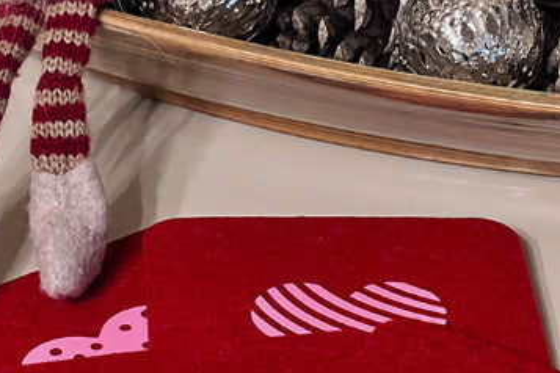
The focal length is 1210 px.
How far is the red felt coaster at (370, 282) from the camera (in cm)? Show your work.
Edges: (148, 287), (535, 295)
Actual span ≈ 16.8 cm
Span in the image = √((535 − 148)² + (295 − 287)²) = 387 px
Distance = focal length × actual span / span in the image = 1210 × 16.8 / 387 = 52.5 cm
